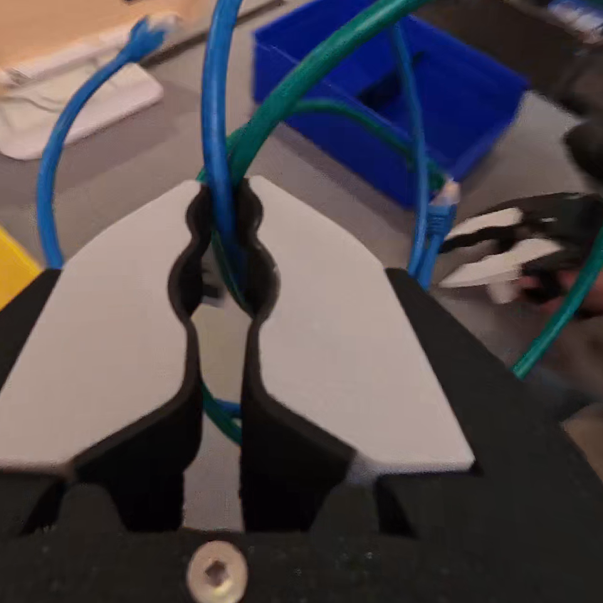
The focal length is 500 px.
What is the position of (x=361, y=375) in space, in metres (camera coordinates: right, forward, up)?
(0.008, 0.079, -0.010)

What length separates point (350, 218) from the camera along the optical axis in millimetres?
595

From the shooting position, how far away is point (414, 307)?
0.091 metres

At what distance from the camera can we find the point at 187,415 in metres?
0.072

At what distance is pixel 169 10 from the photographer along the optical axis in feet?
1.679

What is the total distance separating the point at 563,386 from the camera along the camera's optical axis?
63.2cm

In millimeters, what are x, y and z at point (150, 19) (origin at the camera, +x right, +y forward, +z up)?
(-166, 493, 310)

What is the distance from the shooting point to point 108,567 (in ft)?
0.170

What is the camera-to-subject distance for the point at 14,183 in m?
0.507

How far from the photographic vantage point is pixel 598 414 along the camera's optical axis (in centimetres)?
59.5

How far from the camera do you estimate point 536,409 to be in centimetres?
7.8
